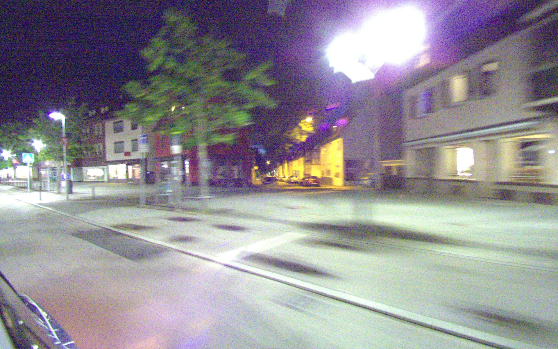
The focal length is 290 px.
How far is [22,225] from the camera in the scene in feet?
27.8

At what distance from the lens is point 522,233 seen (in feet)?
18.8

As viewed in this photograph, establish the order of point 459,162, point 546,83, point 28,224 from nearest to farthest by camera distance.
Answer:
point 28,224, point 546,83, point 459,162

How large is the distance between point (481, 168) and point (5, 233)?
699 inches

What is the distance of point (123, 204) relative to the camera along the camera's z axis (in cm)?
1331

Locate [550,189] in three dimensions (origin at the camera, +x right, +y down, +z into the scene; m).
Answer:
(9.73, 0.54, 10.24)

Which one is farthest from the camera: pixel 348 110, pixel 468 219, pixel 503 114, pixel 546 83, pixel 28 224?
pixel 348 110

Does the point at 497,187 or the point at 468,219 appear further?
the point at 497,187

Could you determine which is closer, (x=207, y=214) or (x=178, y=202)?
(x=207, y=214)

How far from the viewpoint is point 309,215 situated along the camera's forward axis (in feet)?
29.2

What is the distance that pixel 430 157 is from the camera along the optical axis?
1773 cm

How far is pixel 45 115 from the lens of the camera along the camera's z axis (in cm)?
2221

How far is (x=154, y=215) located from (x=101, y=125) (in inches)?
1585

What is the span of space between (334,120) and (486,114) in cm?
2743

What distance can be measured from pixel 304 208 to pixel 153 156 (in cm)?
3237

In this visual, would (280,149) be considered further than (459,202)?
Yes

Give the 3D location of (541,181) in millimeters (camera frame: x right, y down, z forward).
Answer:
(9712, 291, 10567)

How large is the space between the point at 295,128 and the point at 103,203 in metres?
21.3

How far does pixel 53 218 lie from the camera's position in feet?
32.1

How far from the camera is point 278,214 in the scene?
9.12m

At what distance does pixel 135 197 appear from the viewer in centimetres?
1685

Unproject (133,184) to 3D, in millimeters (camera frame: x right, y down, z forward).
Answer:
(-15660, 1188, 32252)

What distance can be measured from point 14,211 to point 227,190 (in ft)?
40.1
